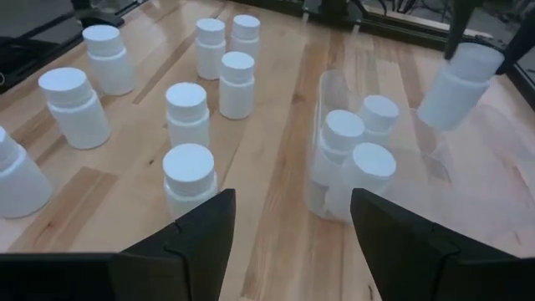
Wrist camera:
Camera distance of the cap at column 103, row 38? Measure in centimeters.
About 28.4 cm
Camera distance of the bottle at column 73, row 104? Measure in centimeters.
About 23.4 cm
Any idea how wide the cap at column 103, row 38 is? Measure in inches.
About 1.3 in
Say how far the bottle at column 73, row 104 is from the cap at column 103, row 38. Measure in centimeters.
About 9.3 cm
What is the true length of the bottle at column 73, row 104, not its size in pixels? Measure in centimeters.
About 7.6 cm
